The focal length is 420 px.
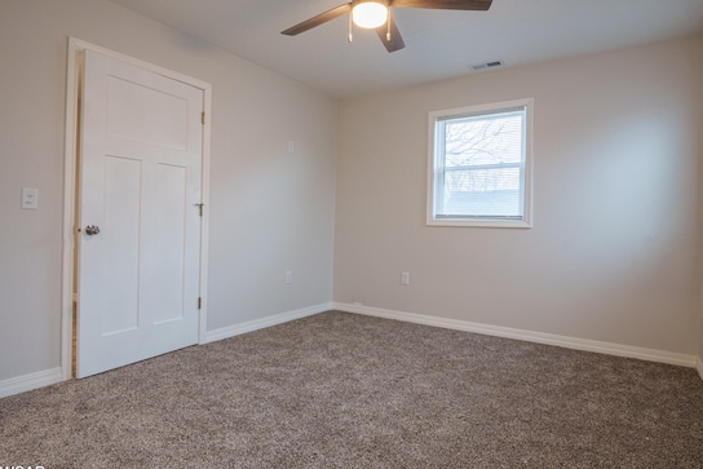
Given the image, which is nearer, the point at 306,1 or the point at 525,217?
the point at 306,1

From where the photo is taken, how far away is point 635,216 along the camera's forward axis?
3.20 metres

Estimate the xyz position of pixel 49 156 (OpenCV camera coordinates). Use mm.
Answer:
(-1832, -474, 2562)

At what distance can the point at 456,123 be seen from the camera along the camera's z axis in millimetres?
4128

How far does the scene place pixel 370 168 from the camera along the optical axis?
463cm

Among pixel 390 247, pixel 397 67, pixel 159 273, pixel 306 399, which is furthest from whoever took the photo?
pixel 390 247

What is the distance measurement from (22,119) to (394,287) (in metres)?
3.35

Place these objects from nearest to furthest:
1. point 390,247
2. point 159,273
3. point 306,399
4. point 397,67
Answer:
point 306,399 < point 159,273 < point 397,67 < point 390,247

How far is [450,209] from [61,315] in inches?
129

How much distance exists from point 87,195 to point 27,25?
1027 millimetres

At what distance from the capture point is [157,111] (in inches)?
121

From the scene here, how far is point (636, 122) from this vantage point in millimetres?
3188

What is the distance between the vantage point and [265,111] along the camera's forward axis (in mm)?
3971

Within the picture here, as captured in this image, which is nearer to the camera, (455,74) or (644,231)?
(644,231)

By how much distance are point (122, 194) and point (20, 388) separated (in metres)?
1.28

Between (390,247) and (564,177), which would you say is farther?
(390,247)

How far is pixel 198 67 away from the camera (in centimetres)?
336

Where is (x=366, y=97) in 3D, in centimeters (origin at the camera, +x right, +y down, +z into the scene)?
(17, -155, 464)

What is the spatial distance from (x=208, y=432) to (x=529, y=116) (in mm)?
3429

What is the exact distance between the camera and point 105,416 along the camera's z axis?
7.18 ft

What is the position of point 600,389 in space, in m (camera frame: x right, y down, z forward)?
(1.54, 0.96, 2.56)

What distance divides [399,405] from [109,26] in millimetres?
3054

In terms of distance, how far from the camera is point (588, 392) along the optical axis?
2.52 metres
